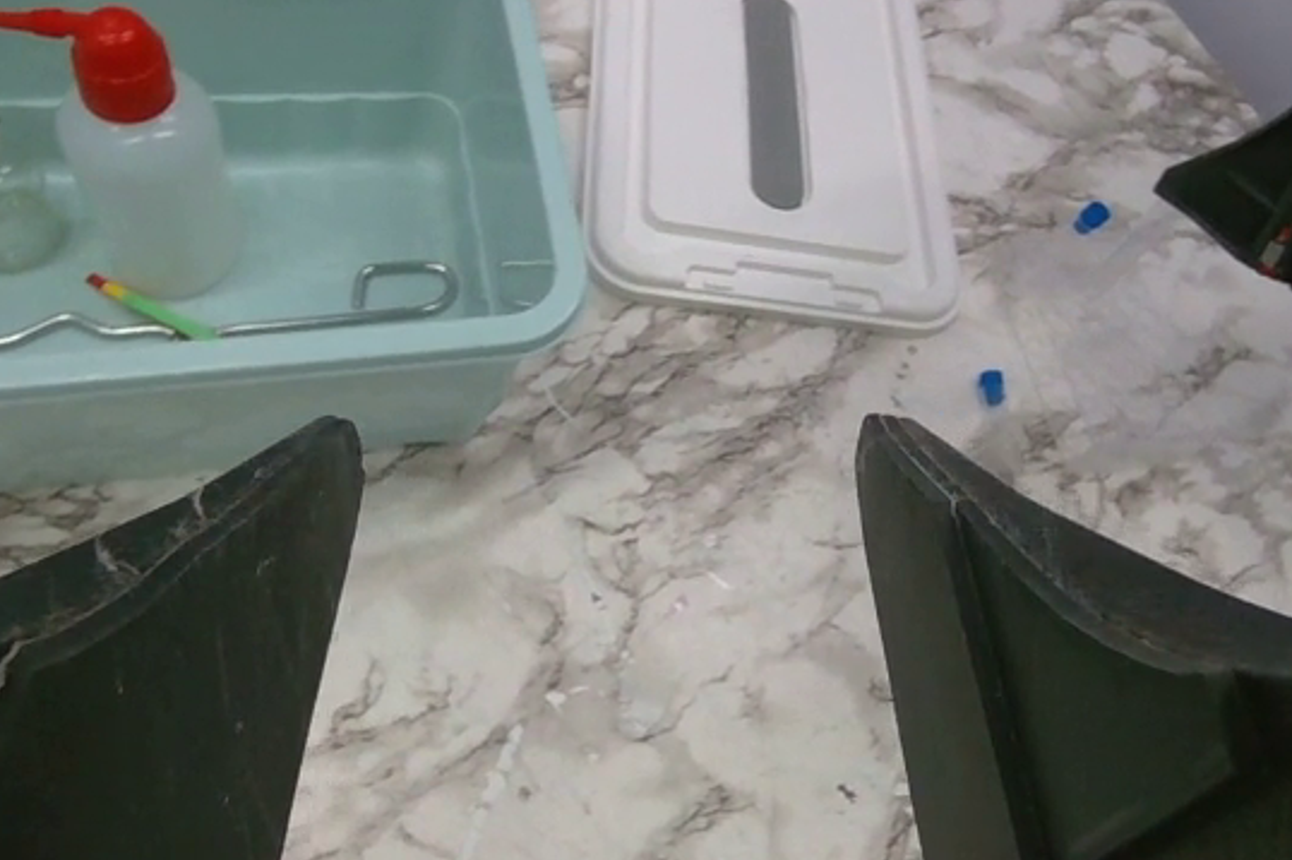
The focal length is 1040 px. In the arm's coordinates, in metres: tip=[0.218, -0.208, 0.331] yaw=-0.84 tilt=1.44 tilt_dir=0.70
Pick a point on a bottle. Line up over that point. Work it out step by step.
Bottle: at (135, 121)
Spot straight below the gripper: (460, 773)
Error right in the picture ≈ -0.151 m
Error up in the picture ≈ 0.208 m
Picture right, in the arm's axes = (cos(yaw), sin(yaw)) = (cos(-0.84), sin(-0.84)) = (0.667, -0.745)
Picture up, in the arm's axes = (-sin(yaw), cos(yaw)) = (0.745, 0.667)
Move = error right * picture right + error up * picture up = -0.151 * (0.667, -0.745) + 0.208 * (0.745, 0.667) = (0.054, 0.251) m
Target = tip + move = (0.218, -0.208) + (0.054, 0.251) = (0.272, 0.043) m
Distance to move = sqrt(0.054^2 + 0.251^2) = 0.257 m
Already lined up (within 0.02 m)? 0.257 >= 0.02, so no
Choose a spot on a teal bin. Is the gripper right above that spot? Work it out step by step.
Teal bin: at (339, 13)
Spot straight below the gripper: (460, 773)
Error right in the picture ≈ -0.090 m
Error up in the picture ≈ 0.301 m
Picture right, in the arm's axes = (cos(yaw), sin(yaw)) = (cos(-0.84), sin(-0.84)) = (0.667, -0.745)
Picture up, in the arm's axes = (-sin(yaw), cos(yaw)) = (0.745, 0.667)
Move = error right * picture right + error up * picture up = -0.090 * (0.667, -0.745) + 0.301 * (0.745, 0.667) = (0.164, 0.268) m
Target = tip + move = (0.218, -0.208) + (0.164, 0.268) = (0.382, 0.060) m
Distance to move = sqrt(0.164^2 + 0.268^2) = 0.314 m
Lined up (within 0.02 m)? 0.314 >= 0.02, so no
